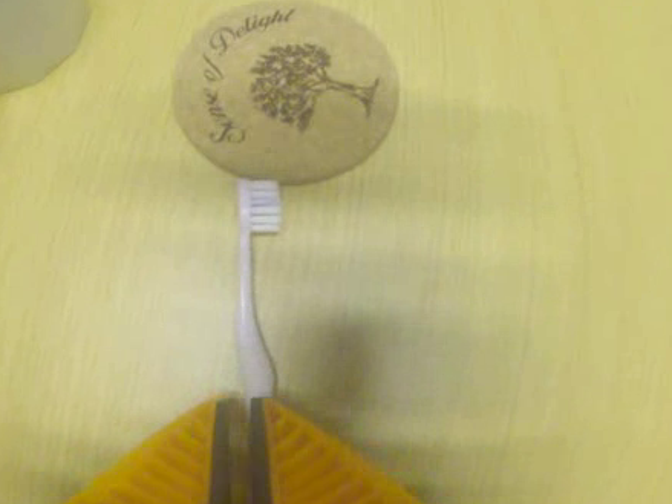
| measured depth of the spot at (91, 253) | 14 cm |
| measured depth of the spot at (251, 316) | 14 cm |
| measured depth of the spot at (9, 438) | 13 cm |
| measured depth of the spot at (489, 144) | 17 cm |
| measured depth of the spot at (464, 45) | 18 cm |
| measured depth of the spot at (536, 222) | 17 cm |
